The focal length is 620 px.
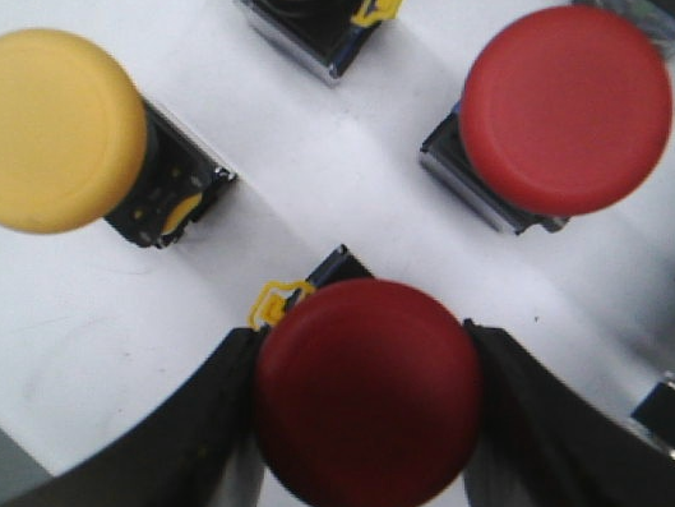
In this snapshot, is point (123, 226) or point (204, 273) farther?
point (204, 273)

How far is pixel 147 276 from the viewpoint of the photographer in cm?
19.3

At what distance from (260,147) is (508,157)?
0.316ft

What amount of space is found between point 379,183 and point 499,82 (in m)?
0.079

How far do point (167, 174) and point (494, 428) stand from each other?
0.314 feet

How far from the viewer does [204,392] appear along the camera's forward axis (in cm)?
9.5

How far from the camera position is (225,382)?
3.87 inches

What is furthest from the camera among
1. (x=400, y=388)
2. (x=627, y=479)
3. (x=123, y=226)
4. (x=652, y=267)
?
(x=652, y=267)

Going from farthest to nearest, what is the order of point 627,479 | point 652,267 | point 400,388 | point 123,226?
point 652,267
point 123,226
point 400,388
point 627,479

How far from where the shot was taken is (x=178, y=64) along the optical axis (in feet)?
0.629

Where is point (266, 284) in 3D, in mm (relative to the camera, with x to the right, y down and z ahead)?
(-22, 9, 190)

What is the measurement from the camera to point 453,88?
18.7 cm

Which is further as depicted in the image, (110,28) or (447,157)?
(110,28)

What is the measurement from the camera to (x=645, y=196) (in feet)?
0.603

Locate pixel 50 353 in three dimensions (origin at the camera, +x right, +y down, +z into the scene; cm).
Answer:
(-8.6, 3.0, 19.5)

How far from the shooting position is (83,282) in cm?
19.4

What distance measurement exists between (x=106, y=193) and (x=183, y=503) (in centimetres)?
6.7

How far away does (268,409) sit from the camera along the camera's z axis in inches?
4.07

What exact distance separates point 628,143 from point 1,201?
4.51 inches

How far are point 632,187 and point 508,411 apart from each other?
0.049 metres

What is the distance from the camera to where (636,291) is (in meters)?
0.184

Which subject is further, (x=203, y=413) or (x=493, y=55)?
(x=493, y=55)

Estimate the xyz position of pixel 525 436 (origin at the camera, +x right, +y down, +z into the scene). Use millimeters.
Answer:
(26, 25, 88)
